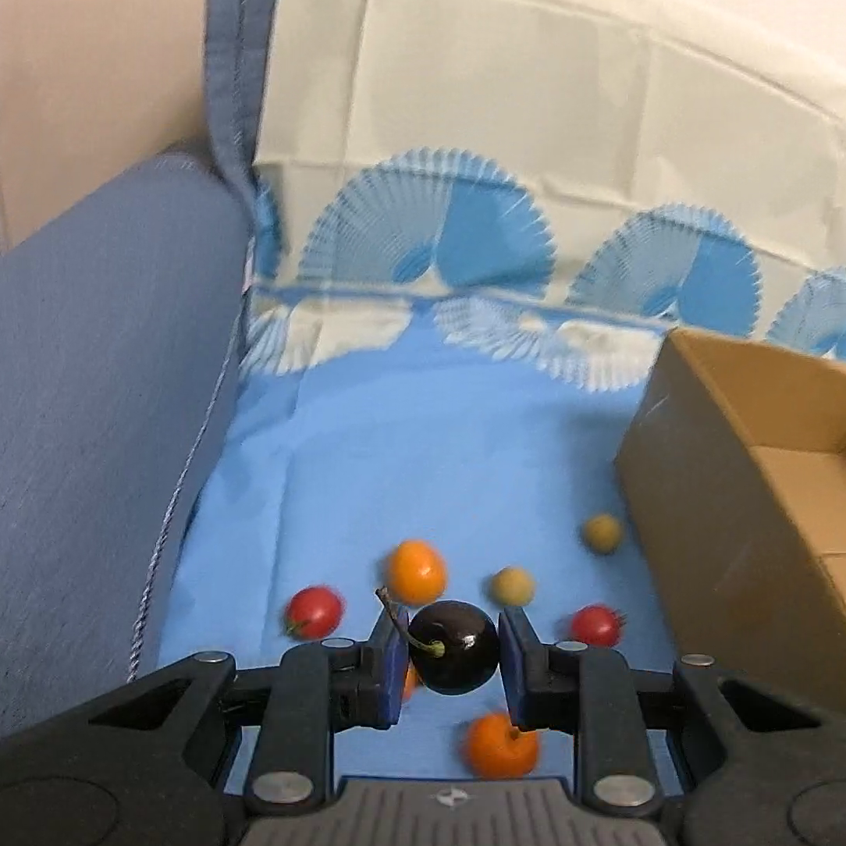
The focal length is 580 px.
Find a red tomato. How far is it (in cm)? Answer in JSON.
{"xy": [314, 613], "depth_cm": 31.9}
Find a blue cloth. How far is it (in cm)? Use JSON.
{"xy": [63, 403], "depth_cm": 23.5}
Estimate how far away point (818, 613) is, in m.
0.241
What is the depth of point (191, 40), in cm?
54.1
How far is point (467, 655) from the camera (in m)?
0.138
